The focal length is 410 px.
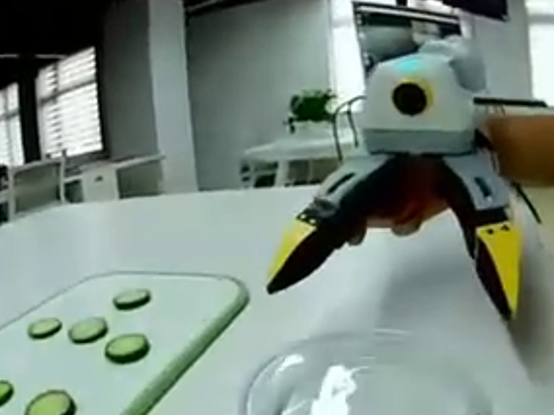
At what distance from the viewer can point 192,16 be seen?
197.32 inches

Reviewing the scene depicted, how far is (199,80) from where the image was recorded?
5113 millimetres

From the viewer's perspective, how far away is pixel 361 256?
384mm

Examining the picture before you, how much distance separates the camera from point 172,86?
4.382 meters

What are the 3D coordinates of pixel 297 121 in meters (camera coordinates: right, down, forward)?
(0.136, -0.619, 2.942)

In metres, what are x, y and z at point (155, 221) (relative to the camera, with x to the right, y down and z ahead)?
(-0.208, 0.021, 0.679)

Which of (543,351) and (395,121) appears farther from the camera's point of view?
(395,121)

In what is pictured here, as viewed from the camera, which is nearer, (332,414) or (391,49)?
(332,414)

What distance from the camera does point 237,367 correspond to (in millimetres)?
228

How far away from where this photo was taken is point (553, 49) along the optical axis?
3.624 metres

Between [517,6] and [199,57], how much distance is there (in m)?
3.915

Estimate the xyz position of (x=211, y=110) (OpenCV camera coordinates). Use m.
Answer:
(-0.859, -1.233, 5.131)

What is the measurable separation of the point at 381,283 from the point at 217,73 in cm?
509.6

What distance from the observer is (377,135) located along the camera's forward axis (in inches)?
10.80

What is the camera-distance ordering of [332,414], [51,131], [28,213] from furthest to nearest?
[51,131] → [28,213] → [332,414]

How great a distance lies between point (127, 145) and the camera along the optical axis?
4334 mm

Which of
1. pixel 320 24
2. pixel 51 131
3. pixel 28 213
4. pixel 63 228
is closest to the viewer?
pixel 63 228

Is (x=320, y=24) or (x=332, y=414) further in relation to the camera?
(x=320, y=24)

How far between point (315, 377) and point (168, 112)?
4.466m

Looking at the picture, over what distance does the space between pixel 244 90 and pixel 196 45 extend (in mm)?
974

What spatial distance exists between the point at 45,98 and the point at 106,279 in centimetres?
561.9

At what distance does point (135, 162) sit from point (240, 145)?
1.845 metres

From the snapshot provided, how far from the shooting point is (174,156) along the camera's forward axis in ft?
14.476
